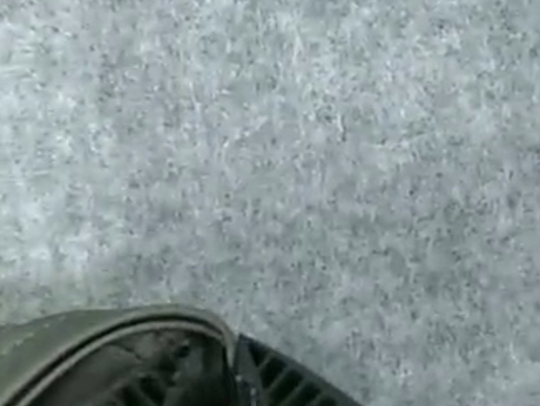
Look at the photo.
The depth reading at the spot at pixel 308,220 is 15.6cm.
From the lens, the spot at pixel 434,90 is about 16.0cm away.
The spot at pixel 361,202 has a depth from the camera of 15.6cm.
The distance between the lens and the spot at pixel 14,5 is 16.3cm.
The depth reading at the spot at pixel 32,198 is 15.7cm.
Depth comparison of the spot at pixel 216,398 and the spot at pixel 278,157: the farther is the spot at pixel 278,157.
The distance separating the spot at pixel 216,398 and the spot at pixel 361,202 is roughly 5.2cm.
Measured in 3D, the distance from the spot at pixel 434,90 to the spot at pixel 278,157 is 3.6cm.
